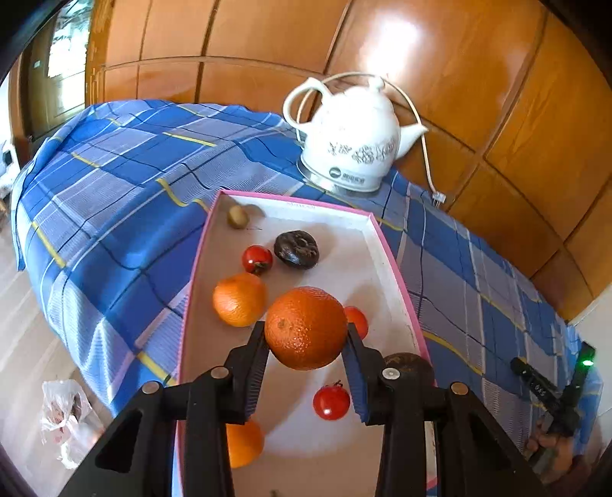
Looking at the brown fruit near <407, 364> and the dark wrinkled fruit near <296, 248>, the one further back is the dark wrinkled fruit.
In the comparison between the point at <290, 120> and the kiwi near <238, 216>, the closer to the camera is the kiwi near <238, 216>.
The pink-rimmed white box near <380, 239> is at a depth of 10.2 inches.
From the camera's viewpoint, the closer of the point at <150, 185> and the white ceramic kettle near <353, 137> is the point at <150, 185>.
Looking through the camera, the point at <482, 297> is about 12.2 inches away.
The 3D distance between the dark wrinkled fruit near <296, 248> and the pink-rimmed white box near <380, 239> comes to 4.2 inches.
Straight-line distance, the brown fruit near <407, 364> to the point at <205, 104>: 28.7 inches.
